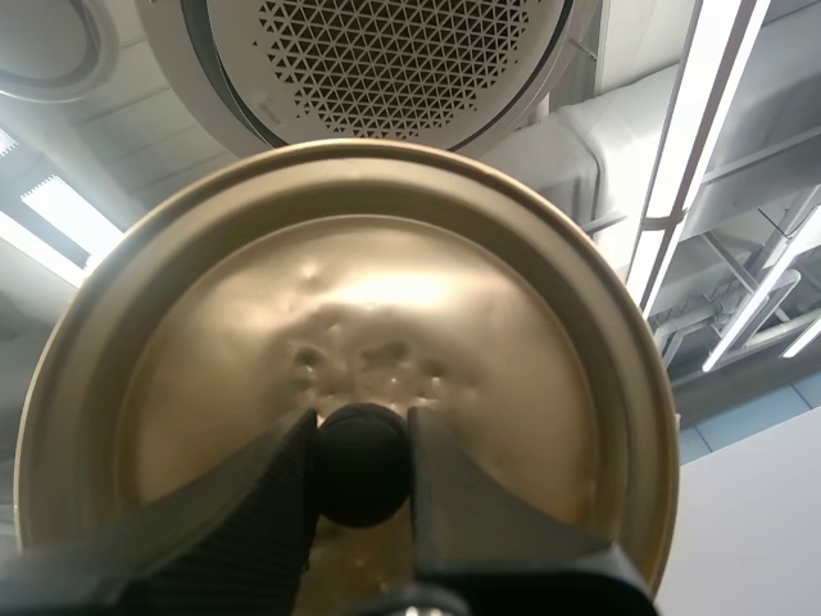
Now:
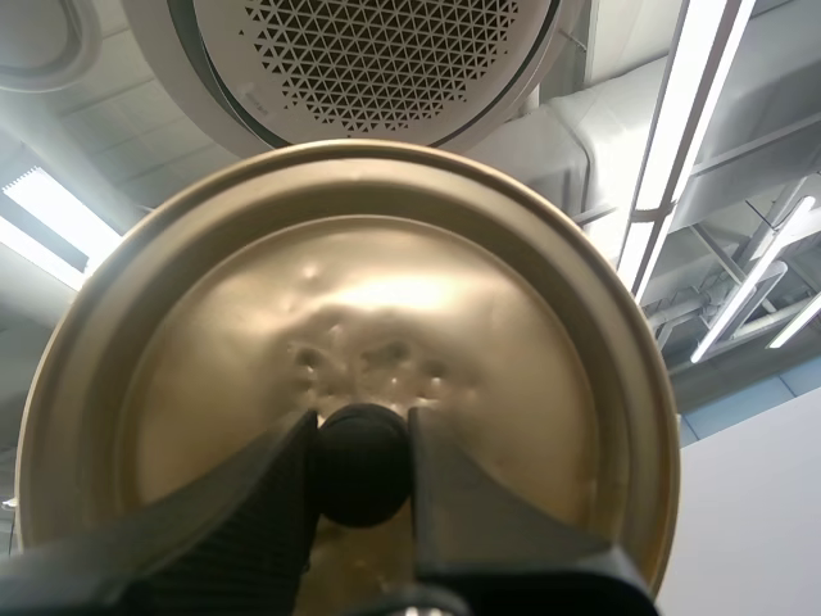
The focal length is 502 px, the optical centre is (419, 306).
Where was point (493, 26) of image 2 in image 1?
[503, 35]
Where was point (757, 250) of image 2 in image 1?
[770, 259]
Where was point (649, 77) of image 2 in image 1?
[660, 85]
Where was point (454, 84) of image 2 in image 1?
[465, 92]
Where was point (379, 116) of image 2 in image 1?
[389, 124]
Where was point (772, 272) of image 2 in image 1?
[785, 281]
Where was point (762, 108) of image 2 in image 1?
[775, 116]
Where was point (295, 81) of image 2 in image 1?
[307, 90]
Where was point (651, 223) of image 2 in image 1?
[661, 231]
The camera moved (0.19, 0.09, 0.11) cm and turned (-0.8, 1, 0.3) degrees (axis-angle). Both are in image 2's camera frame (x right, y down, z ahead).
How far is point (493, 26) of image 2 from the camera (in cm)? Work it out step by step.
Same point in image 1: (503, 35)
Lens distortion: small
Corrected for the turn = (503, 35) rotated by (0.8, -1, -0.3) degrees = (493, 26)
Disparity in x = 493 − 493 = 0 px, too small to triangulate
Estimated depth ≈ 100.4 cm
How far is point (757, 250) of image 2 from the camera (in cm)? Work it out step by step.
Same point in image 1: (770, 259)
Lens distortion: small
Corrected for the turn = (770, 259) rotated by (0.8, -1, -0.3) degrees = (757, 251)
Disparity in y = 251 − 250 = 1 px, too small to triangulate
Estimated depth ≈ 295.4 cm
